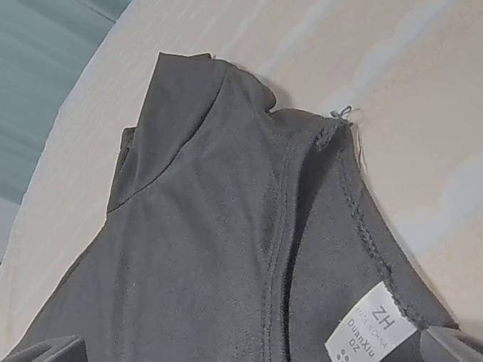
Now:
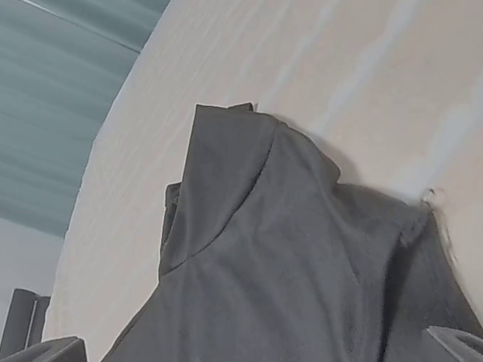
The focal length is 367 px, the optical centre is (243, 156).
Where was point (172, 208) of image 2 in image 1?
[126, 150]
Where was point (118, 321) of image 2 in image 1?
[66, 262]
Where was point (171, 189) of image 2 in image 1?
[127, 132]
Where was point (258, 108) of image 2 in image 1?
[216, 56]
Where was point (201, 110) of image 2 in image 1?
[163, 58]
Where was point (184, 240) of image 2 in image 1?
[133, 176]
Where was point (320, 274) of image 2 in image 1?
[249, 188]
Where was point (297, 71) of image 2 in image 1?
[254, 24]
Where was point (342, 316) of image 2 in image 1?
[263, 221]
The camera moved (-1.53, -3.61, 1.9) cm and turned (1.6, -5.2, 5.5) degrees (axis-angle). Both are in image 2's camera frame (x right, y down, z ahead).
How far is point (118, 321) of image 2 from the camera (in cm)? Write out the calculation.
In image 1: (66, 262)
Lens distortion: too large to triangulate
Estimated depth ≈ 41.0 cm
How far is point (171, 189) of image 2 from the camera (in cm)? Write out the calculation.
In image 1: (127, 132)
Lens distortion: small
With the camera's turn undone = (127, 132) rotated by (-1.6, 5.2, -5.5) degrees = (162, 152)
Parallax in y = 152 − 189 = -37 px
Pixels from centre = 152 − 156 = -4 px
Depth = (focal length × move down − pixels from centre × move ahead) ÷ parallax = (367 × (-3.61) − (-4) × 1.9) ÷ (-37) = (-1324.87 − (-7.6)) ÷ (-37) = -1317.27 ÷ (-37) = 35.6 cm
